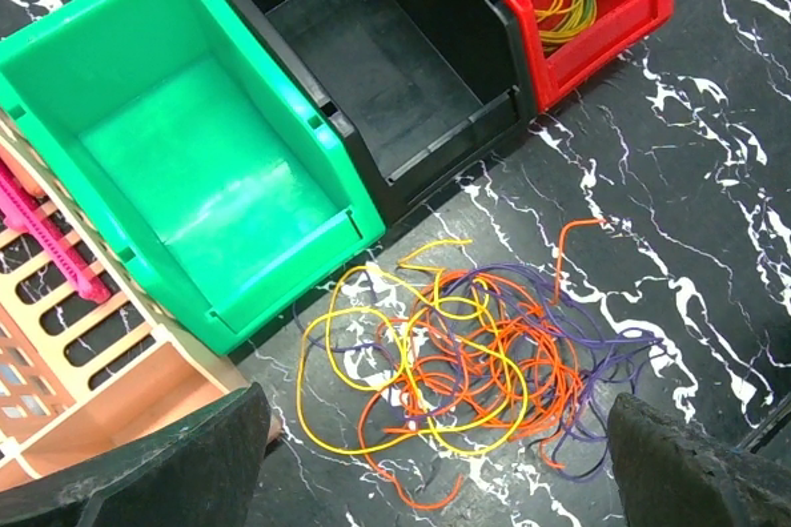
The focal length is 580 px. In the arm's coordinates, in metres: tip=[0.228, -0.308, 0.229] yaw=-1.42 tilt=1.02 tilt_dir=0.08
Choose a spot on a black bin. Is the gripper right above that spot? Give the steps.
Black bin: pixel (408, 67)
Going straight down, the gripper lands at: (396, 398)
Error right in the image ≈ 0.005 m
Error up in the image ≈ 0.219 m
Image right, in the arm's axes = (cos(yaw), sin(yaw)) = (cos(-1.42), sin(-1.42)) = (0.150, -0.989)
Image up, in the arm's axes = (-sin(yaw), cos(yaw)) = (0.989, 0.150)
Move = error right × image right + error up × image up = 0.005 × (0.150, -0.989) + 0.219 × (0.989, 0.150) = (0.217, 0.028) m
Goal = tip + move = (0.228, -0.308) + (0.217, 0.028) = (0.445, -0.280) m
Length of the move = √(0.217² + 0.028²) = 0.219 m
Lined up (within 0.02 m)? 0.219 ≥ 0.02, so no
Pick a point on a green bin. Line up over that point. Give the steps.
Green bin: pixel (192, 149)
Going straight down, the gripper lands at: (396, 398)
Error right in the image ≈ -0.130 m
Error up in the image ≈ 0.154 m
Image right, in the arm's axes = (cos(yaw), sin(yaw)) = (cos(-1.42), sin(-1.42)) = (0.150, -0.989)
Image up, in the arm's axes = (-sin(yaw), cos(yaw)) = (0.989, 0.150)
Move = error right × image right + error up × image up = -0.130 × (0.150, -0.989) + 0.154 × (0.989, 0.150) = (0.133, 0.152) m
Goal = tip + move = (0.228, -0.308) + (0.133, 0.152) = (0.361, -0.156) m
Length of the move = √(0.133² + 0.152²) = 0.202 m
Lined up to begin with (within 0.02 m)? 0.202 ≥ 0.02, so no
